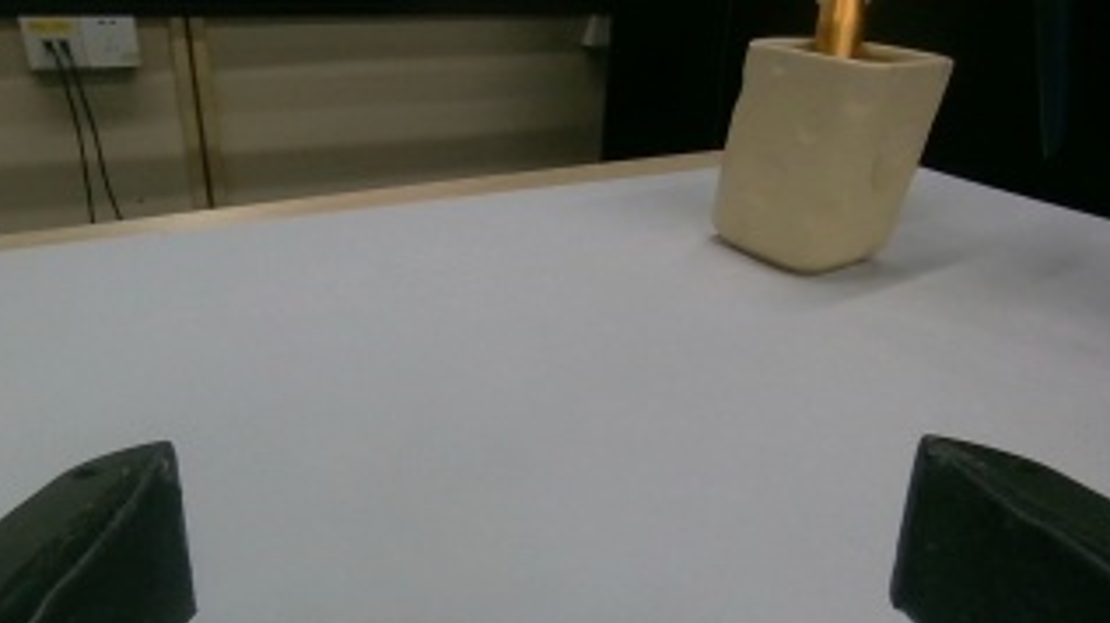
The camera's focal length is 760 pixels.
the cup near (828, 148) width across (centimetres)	9.6
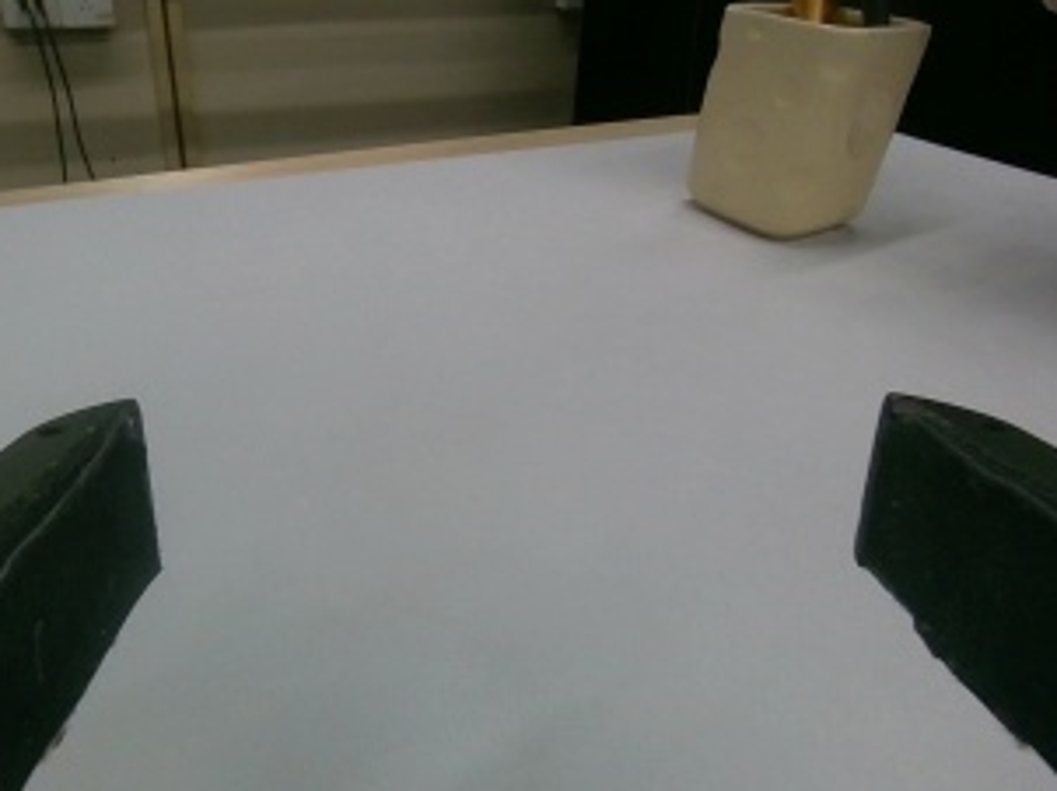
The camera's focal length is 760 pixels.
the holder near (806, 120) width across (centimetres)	9.7
